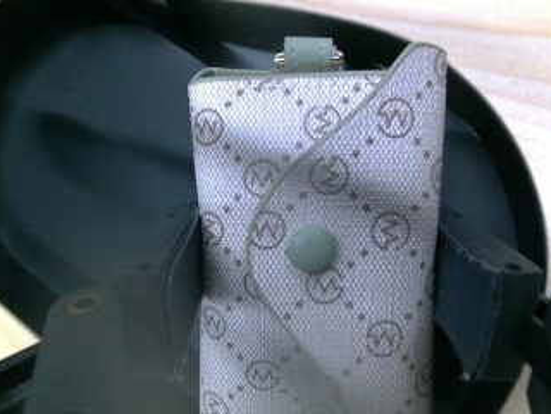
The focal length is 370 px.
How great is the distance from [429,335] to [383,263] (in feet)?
0.072

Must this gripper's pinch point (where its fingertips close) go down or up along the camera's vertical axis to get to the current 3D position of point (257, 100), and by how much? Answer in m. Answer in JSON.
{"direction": "up", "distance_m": 0.031}

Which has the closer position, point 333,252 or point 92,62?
point 333,252

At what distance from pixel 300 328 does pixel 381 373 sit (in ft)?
0.069

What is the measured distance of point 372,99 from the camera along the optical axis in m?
0.076

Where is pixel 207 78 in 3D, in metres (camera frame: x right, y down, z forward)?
(-0.015, -0.028, 0.082)

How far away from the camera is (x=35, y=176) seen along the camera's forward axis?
21.1 cm

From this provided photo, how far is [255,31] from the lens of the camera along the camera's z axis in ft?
0.474

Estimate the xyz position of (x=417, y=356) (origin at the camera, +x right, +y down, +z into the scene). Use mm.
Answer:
(32, 34, 84)

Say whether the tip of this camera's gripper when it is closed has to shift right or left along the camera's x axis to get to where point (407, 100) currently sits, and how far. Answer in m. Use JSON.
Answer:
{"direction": "right", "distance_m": 0.018}

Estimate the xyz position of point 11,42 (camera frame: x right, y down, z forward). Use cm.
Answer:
(-15.1, -9.4, 21.3)

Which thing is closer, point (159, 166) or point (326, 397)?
point (326, 397)

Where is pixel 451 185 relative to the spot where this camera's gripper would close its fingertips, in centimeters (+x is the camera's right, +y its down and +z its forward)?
(4.8, -1.5, 0.7)

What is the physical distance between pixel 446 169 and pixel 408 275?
2.14 inches

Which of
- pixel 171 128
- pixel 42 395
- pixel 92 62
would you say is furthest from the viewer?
pixel 92 62

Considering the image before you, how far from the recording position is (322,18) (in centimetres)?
9.3

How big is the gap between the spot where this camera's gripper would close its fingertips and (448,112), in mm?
62

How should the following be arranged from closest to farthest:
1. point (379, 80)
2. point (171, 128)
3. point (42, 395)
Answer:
point (42, 395), point (379, 80), point (171, 128)

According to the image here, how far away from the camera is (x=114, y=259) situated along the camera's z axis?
0.180 metres

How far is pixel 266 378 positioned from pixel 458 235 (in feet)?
0.180

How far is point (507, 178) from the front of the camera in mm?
109

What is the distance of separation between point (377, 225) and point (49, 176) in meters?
0.194

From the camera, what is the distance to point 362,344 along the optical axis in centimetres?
8.3

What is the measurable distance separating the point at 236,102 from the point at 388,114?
0.032 metres

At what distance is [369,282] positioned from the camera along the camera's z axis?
8.1 cm

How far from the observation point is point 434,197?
81mm
